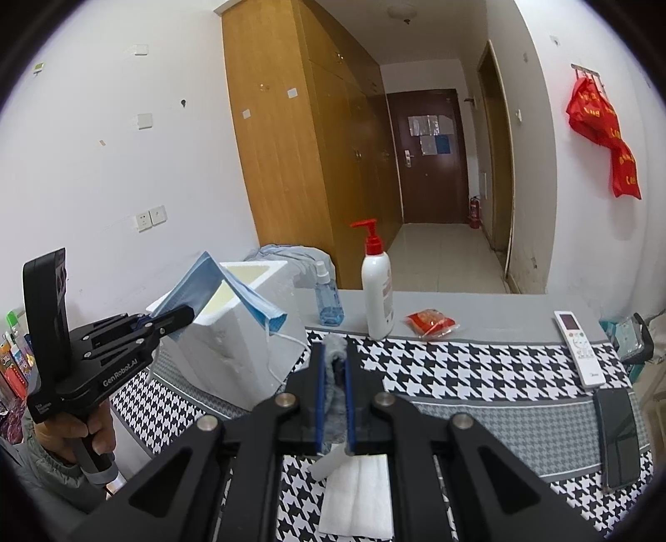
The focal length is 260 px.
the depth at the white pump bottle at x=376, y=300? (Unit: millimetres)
It's roughly 393 millimetres from the lens.
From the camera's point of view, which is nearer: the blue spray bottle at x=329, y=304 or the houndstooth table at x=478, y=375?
The houndstooth table is the nearer one.
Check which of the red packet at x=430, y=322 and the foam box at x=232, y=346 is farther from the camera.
Farther: the red packet
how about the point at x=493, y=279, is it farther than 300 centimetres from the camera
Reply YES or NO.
NO
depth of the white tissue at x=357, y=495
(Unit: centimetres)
Estimated at 19.5 centimetres.
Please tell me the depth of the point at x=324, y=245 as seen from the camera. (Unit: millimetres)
It's roughly 1588 millimetres from the lens.
